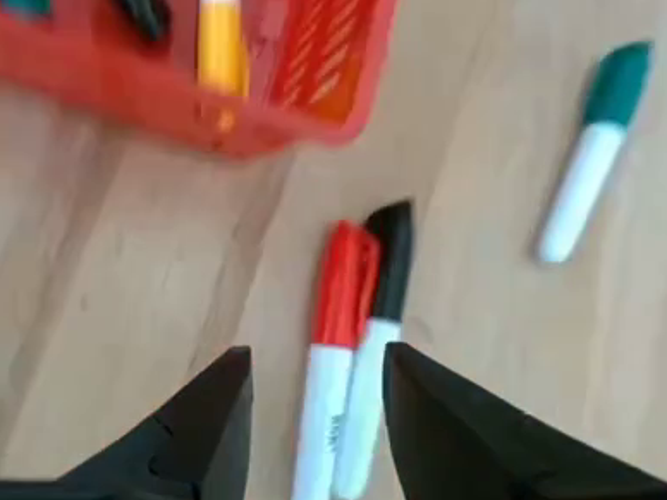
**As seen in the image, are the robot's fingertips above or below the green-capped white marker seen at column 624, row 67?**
below

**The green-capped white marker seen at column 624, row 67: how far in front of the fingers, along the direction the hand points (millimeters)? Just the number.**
108

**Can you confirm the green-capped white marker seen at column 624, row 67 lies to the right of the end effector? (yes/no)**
yes

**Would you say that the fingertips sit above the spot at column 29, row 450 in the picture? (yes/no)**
yes

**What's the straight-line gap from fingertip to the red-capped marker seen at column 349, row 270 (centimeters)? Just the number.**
5.7

